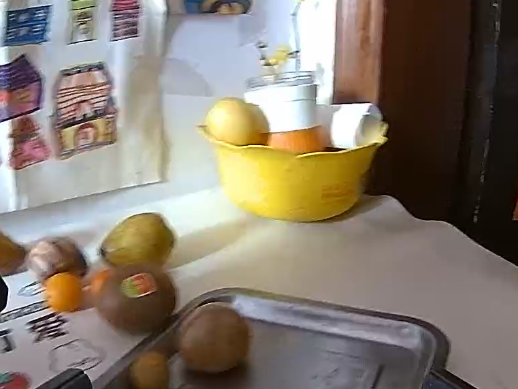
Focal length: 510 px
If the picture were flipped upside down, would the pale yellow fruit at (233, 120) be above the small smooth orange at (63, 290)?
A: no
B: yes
A
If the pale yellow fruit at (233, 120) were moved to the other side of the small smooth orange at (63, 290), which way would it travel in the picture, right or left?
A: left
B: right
A
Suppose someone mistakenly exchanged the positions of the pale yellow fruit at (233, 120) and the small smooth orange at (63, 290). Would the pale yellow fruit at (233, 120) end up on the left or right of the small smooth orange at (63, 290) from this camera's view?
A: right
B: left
B
